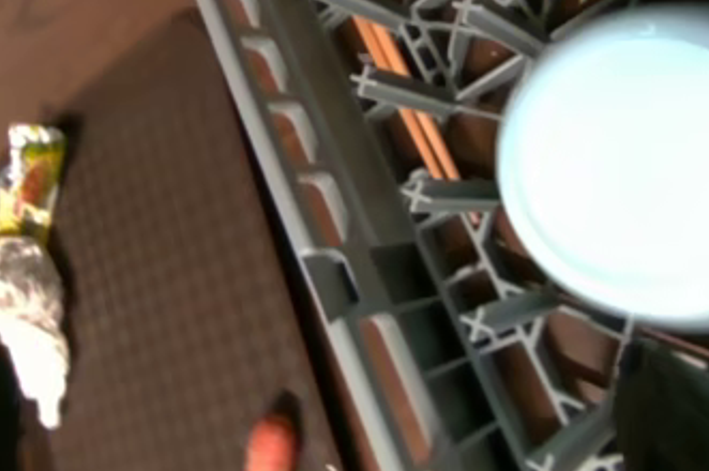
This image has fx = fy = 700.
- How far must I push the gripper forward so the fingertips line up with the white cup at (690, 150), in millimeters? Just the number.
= 123
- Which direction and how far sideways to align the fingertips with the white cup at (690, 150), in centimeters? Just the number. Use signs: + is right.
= 11.9
